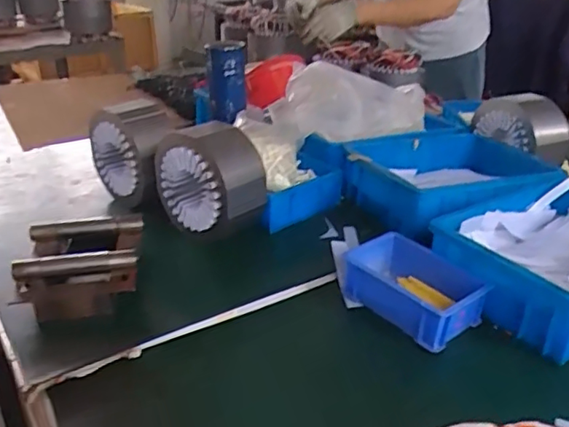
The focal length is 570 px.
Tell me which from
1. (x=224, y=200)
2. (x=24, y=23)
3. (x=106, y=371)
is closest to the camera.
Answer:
(x=106, y=371)

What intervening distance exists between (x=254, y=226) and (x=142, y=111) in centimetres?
24.9

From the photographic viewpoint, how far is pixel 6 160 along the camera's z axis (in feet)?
3.46

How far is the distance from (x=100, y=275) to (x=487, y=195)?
1.663 ft

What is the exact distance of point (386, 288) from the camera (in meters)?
0.62

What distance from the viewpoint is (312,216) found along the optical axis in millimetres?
864

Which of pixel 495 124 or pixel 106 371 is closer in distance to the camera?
pixel 106 371

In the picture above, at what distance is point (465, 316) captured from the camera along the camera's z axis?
627 millimetres

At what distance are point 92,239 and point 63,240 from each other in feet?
0.12

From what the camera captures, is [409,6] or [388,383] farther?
[409,6]

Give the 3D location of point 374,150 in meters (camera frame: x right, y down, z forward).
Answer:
(0.143, -0.100, 0.917)

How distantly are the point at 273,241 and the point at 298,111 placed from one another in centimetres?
23.5

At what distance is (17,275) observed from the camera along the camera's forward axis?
0.63 metres

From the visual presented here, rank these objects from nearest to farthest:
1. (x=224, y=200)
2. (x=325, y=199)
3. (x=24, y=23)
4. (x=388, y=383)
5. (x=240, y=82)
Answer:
1. (x=388, y=383)
2. (x=224, y=200)
3. (x=325, y=199)
4. (x=240, y=82)
5. (x=24, y=23)

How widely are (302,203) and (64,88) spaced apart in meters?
1.10

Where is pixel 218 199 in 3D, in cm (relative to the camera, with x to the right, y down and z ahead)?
(-8.4, -1.8, 72.9)

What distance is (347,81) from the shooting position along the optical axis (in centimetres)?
90.5

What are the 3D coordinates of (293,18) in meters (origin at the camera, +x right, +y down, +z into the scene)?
(0.026, -0.535, 1.577)

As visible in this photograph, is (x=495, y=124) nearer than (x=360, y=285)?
No

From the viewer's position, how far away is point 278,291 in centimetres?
68.3

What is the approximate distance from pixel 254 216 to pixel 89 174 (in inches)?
15.08

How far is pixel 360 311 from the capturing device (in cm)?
66.5

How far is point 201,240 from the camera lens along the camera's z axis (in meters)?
0.76
